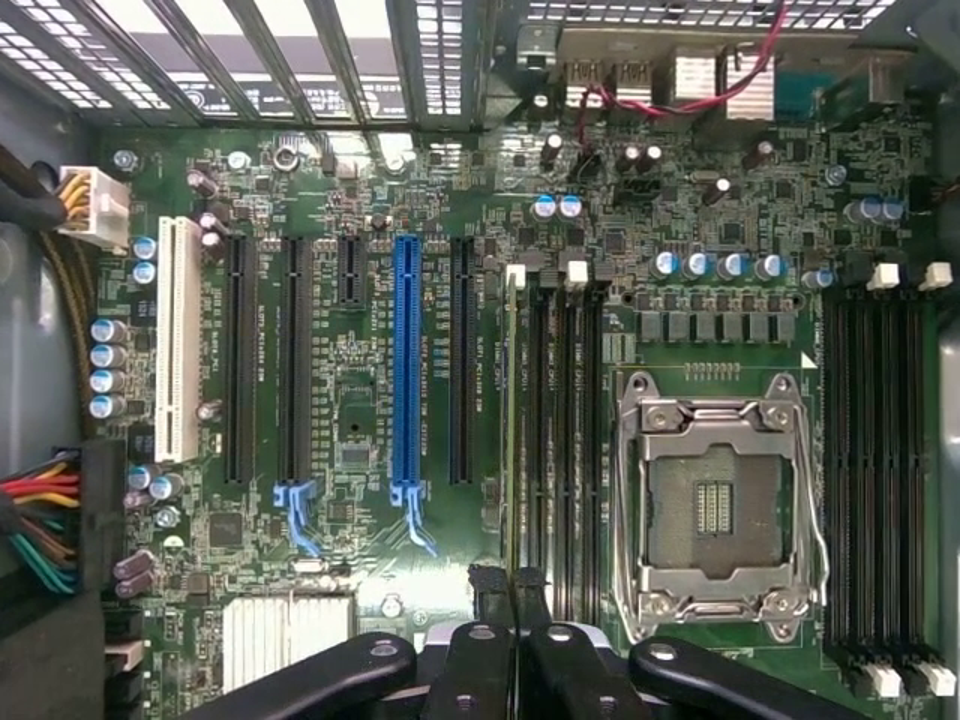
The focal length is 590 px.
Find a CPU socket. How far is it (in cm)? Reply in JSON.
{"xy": [717, 536], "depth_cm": 22.2}
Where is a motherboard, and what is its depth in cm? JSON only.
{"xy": [555, 351], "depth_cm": 22.3}
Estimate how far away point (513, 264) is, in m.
0.205
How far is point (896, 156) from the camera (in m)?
0.232
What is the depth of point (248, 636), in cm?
20.9
